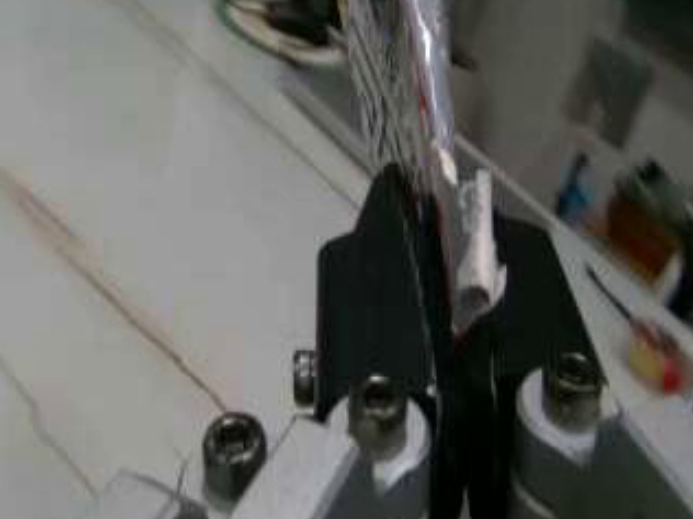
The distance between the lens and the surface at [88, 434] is 38.1 cm.
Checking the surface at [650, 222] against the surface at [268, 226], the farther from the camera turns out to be the surface at [650, 222].
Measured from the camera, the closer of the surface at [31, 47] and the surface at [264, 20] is the surface at [31, 47].
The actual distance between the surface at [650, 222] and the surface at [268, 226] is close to 175.5 cm.
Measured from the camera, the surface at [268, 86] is 85.6 cm away.
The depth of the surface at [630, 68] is 198.0 cm.
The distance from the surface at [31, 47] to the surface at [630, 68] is 171.6 cm.
